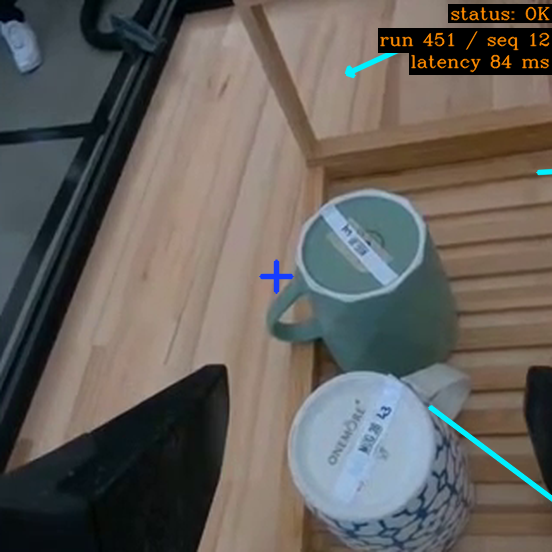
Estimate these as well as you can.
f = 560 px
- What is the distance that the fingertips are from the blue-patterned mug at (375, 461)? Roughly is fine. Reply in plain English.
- Distance from the fingertips to the blue-patterned mug at (375, 461): 14 centimetres.
